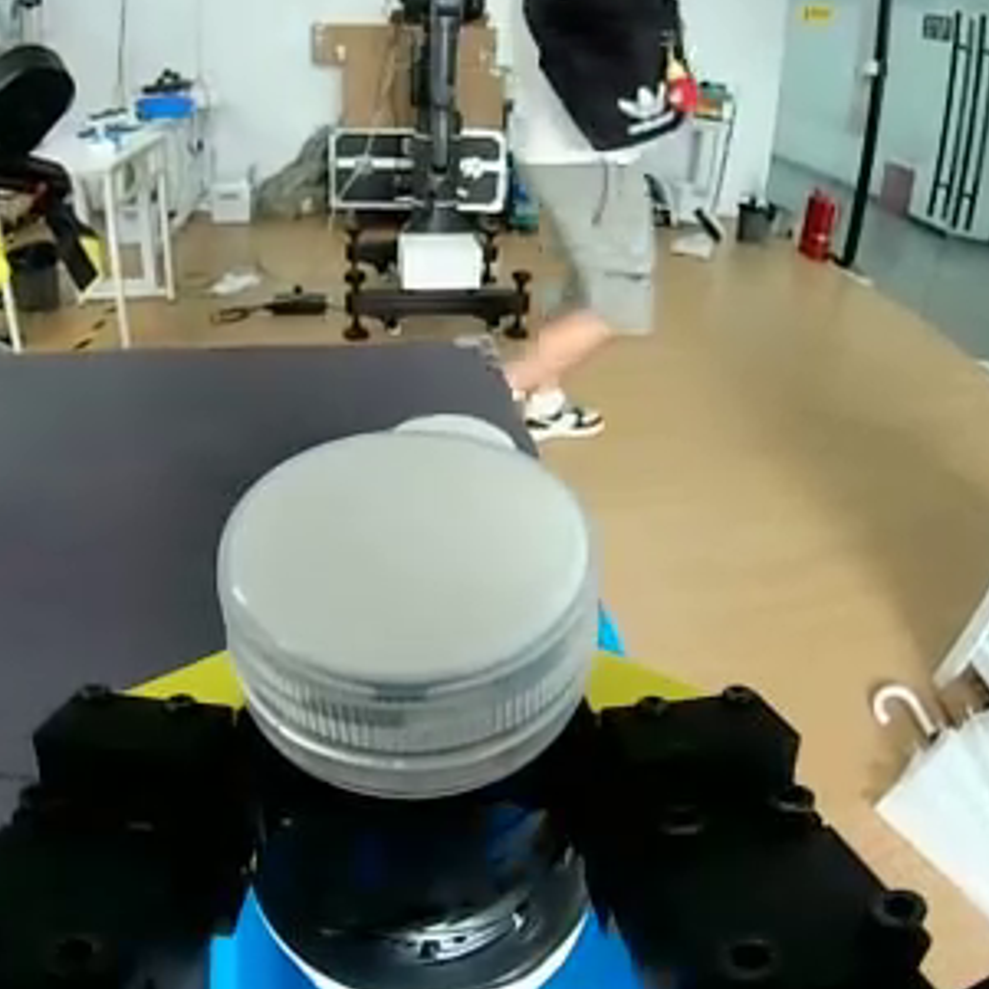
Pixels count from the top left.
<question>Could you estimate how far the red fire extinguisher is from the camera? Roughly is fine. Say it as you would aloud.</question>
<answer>three thousand seven hundred five millimetres</answer>
